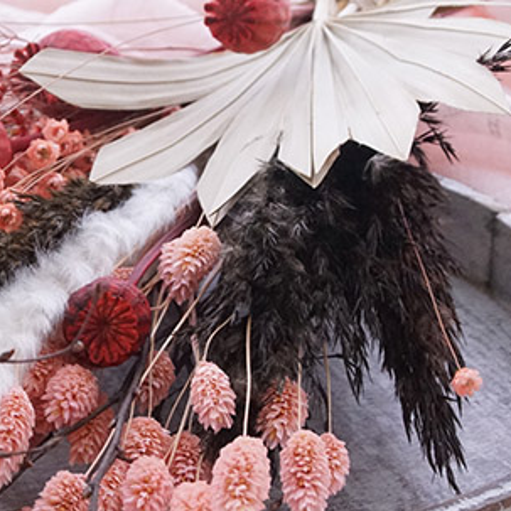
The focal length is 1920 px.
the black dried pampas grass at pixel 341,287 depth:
709mm
